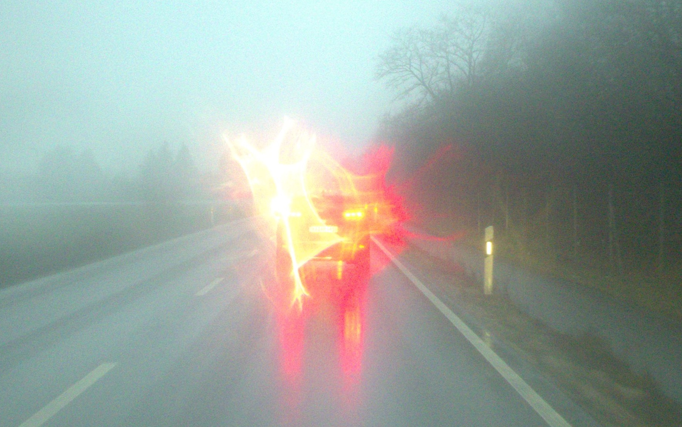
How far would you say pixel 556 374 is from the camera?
39.1 ft

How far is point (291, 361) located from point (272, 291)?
1.27 metres

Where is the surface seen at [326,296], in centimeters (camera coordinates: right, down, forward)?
(-26, 146, 2379)

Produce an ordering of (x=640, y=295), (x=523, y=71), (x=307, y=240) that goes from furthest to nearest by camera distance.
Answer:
(x=523, y=71) → (x=307, y=240) → (x=640, y=295)

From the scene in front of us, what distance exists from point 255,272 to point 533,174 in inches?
1029

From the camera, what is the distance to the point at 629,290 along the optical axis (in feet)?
78.9

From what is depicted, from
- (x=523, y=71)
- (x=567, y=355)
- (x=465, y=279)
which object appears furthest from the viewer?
(x=523, y=71)

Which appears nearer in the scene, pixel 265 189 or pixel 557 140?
pixel 265 189

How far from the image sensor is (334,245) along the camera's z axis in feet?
78.0

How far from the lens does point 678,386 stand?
11193 millimetres

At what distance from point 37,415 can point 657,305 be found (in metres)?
13.6

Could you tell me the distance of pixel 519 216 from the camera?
20485 millimetres

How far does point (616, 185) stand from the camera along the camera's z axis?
118 feet

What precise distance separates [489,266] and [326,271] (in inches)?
169

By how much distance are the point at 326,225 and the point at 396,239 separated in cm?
128

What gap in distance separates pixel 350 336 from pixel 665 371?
41.3ft

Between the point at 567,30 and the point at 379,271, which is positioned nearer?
the point at 379,271

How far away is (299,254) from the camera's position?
78.3ft

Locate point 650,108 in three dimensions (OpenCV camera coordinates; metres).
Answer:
(6.86, -2.31, 29.57)

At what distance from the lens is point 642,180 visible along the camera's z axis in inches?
1206

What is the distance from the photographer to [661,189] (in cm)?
3044

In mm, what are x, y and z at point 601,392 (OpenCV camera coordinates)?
(2066, 1407, 10585)

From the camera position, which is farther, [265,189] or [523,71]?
[523,71]
